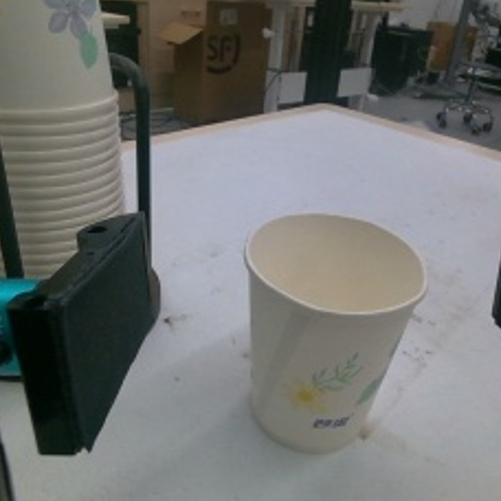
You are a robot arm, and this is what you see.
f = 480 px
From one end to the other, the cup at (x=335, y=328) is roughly 4 in.
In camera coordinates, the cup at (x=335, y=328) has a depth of 6 in.
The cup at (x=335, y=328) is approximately 2 in in width.
